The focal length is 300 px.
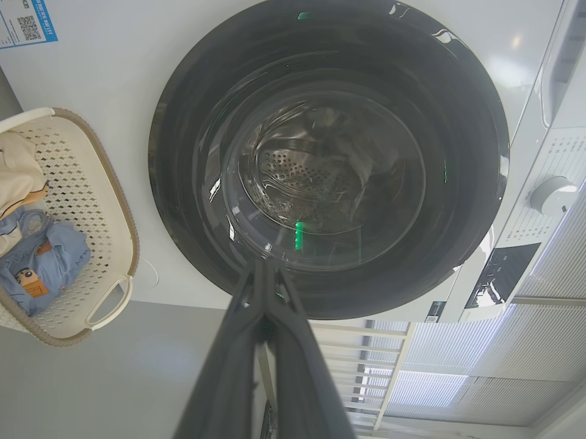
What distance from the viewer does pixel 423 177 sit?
41.5cm

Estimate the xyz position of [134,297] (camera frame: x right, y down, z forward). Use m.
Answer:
(-0.348, 0.173, 0.639)

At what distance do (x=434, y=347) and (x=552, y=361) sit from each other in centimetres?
72.2

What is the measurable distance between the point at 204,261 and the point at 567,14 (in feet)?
1.815

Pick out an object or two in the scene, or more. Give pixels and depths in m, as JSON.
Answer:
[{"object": "door", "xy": [468, 122], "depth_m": 0.343}]

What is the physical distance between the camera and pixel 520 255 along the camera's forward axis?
0.496m

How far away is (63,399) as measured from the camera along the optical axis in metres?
0.502

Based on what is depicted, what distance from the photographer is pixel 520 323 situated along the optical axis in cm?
171.8

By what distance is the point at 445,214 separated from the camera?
0.418 m

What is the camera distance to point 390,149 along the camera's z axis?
41.6 cm

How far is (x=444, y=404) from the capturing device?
2.305 metres

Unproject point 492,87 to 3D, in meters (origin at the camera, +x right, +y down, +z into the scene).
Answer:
(0.210, -0.140, 0.321)

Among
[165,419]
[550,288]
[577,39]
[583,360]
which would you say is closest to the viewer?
[577,39]

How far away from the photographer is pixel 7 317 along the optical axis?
1.062ft

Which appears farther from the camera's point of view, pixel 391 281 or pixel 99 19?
pixel 391 281

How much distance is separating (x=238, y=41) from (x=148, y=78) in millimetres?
135

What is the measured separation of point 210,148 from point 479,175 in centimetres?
34.2

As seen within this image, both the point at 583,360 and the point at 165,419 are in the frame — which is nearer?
the point at 165,419
